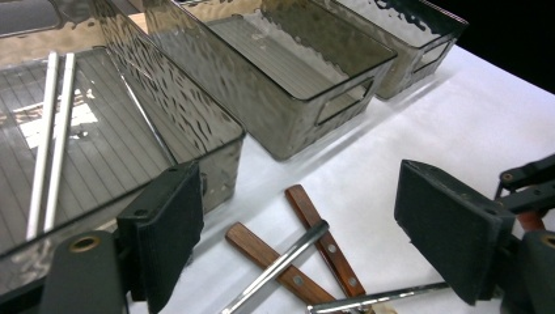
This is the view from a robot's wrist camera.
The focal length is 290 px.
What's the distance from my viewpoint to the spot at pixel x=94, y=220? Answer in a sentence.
Seen from the camera, the spot at pixel x=94, y=220 lies at a depth of 13.5 centimeters.
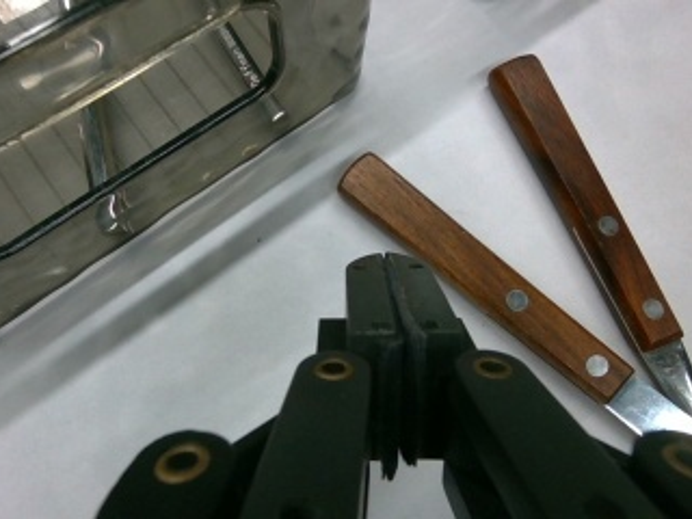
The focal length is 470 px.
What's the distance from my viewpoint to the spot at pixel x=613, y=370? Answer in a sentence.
Seen from the camera, the spot at pixel x=613, y=370 lies at a depth of 12.7 centimeters.
